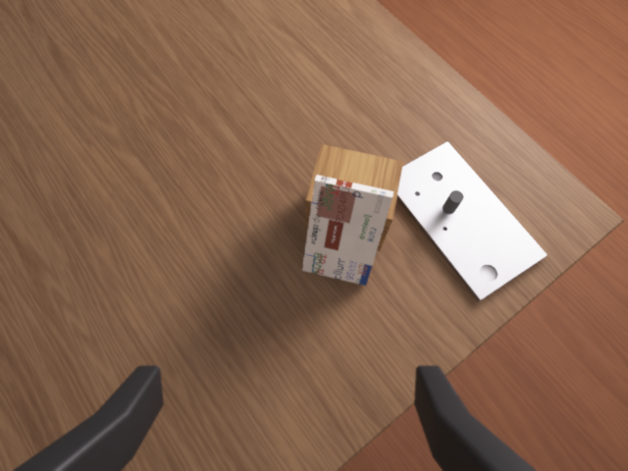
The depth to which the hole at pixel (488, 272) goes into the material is 0.004 m.
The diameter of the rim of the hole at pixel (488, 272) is 0.021 m.
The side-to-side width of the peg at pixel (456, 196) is 0.016 m.
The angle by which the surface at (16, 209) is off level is 0 deg.
